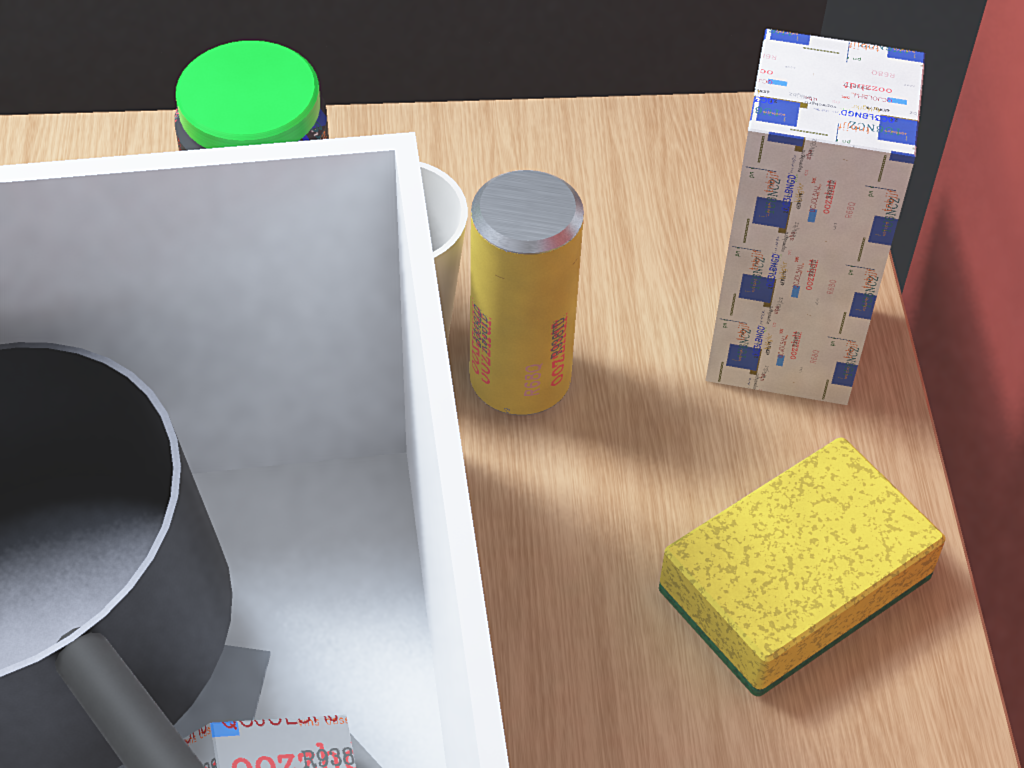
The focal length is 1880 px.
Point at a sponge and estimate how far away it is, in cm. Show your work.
Position in the image: (799, 565)
Edges: (697, 633), (900, 492)
Span in pixels = √((900 - 697)² + (633 - 492)²) = 247 px
Physical span ≈ 12.0 cm
Distance = focal length × physical span / span in pixels = 1880 × 12.0 / 247 = 91.3 cm
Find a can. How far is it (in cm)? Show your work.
Position in the image: (524, 290)
Edges: (470, 291), (577, 293)
Span in pixels = √((577 - 470)² + (293 - 291)²) = 107 px
Physical span ≈ 5.2 cm
Distance = focal length × physical span / span in pixels = 1880 × 5.2 / 107 = 91.4 cm
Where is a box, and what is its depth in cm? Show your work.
Position in the image: (815, 213)
Edges: (736, 203), (894, 230)
Span in pixels = √((894 - 736)² + (230 - 203)²) = 160 px
Physical span ≈ 7.4 cm
Distance = focal length × physical span / span in pixels = 1880 × 7.4 / 160 = 87.0 cm
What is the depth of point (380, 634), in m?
0.886
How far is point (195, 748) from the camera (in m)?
0.769
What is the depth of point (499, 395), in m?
0.956
